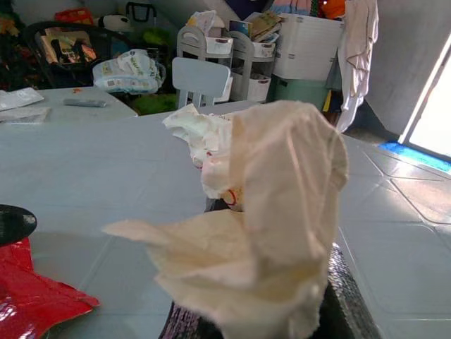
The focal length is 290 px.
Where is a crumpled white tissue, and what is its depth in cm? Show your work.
Position in the image: (261, 212)
Edges: (203, 315), (243, 110)
Size in the image = sqrt((243 - 203)^2 + (315 - 110)^2) = 209 px
Actual size ≈ 5.2 cm
Depth = focal length * actual size / size in the image = 290 * 5.2 / 209 = 7.2 cm
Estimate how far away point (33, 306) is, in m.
0.165
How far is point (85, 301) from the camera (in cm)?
18.1
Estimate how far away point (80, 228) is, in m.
0.245
